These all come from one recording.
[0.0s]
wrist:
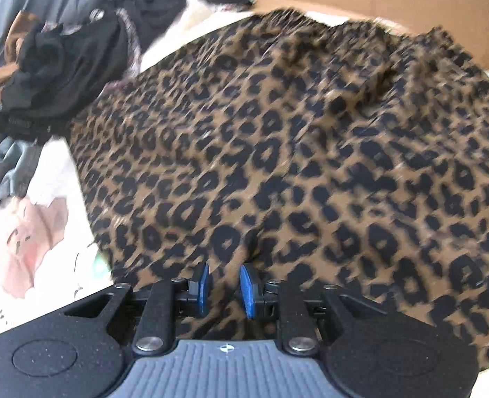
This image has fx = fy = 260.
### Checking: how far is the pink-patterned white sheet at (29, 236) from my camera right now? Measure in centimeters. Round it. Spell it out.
Twenty-six centimetres

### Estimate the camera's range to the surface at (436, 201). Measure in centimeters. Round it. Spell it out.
Sixteen centimetres

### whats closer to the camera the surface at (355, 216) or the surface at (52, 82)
The surface at (355, 216)

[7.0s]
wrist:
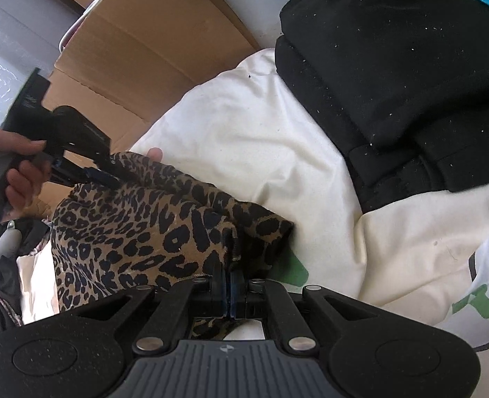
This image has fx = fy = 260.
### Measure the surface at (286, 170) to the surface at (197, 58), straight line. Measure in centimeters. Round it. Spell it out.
Twenty-five centimetres

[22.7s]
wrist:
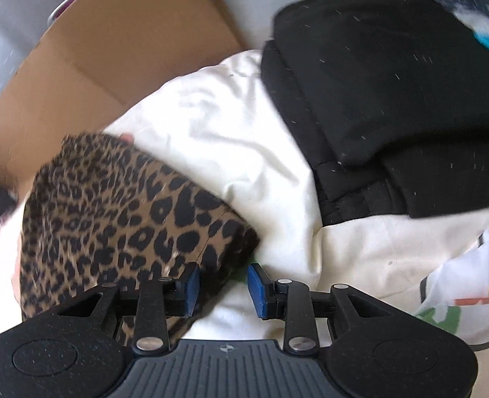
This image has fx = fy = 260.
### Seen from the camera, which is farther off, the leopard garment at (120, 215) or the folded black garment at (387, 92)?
The leopard garment

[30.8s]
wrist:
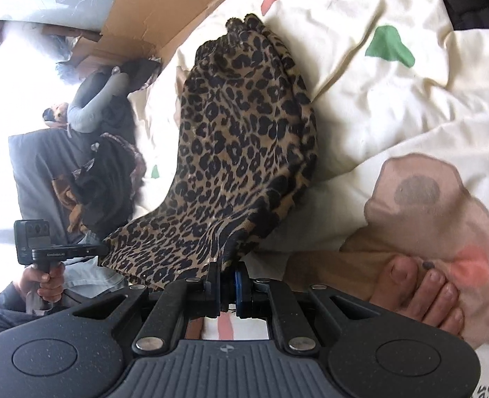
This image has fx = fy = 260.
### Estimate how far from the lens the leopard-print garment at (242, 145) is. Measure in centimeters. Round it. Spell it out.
Thirty-one centimetres

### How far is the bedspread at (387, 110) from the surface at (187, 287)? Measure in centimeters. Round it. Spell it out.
Nineteen centimetres

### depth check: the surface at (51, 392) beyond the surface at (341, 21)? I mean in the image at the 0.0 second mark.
No

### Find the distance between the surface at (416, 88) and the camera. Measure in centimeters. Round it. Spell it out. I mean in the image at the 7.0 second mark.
Twelve centimetres

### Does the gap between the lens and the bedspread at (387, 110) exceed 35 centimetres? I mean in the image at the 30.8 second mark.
No

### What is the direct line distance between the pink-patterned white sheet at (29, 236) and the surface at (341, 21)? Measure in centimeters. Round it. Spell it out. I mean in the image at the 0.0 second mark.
Fifty-seven centimetres

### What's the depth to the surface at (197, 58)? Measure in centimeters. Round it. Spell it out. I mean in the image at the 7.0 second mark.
Thirty-three centimetres

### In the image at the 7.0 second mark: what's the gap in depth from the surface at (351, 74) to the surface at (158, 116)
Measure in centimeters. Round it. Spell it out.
Twenty-six centimetres

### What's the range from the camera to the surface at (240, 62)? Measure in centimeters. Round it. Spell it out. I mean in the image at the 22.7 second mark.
Twenty-nine centimetres

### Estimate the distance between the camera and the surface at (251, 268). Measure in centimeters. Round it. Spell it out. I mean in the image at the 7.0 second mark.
Seventeen centimetres

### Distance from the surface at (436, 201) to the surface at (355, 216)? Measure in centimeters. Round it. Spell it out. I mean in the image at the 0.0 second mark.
Seven centimetres

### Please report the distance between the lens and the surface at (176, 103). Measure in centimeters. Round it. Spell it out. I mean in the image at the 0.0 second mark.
Thirty centimetres

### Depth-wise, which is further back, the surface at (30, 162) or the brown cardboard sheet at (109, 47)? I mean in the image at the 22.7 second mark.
The surface at (30, 162)

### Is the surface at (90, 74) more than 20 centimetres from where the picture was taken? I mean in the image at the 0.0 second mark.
Yes

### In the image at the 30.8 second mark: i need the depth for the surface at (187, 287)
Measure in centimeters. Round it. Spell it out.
Nine centimetres

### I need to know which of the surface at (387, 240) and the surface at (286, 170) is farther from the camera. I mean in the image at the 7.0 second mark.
The surface at (286, 170)

